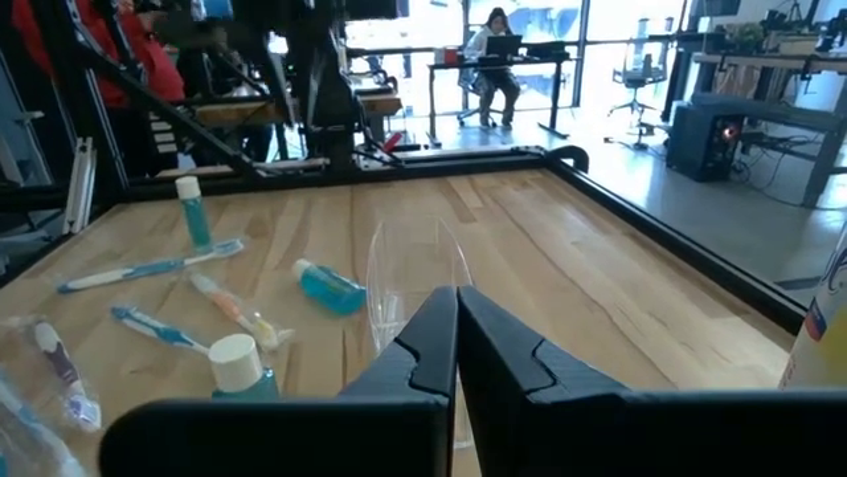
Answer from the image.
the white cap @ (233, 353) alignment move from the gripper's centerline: Left by 4.1 inches, down by 2.9 inches
